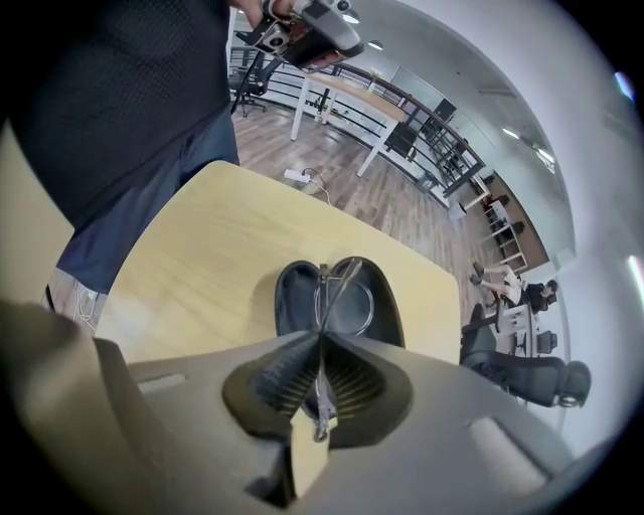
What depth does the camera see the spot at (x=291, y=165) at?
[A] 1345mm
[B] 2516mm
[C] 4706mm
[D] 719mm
[A] 1345mm
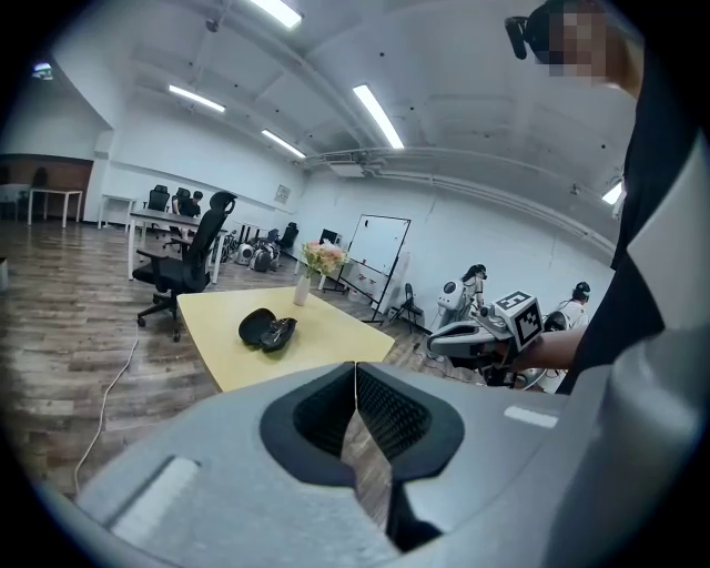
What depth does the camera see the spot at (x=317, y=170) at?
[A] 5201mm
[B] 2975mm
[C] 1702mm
[A] 5201mm
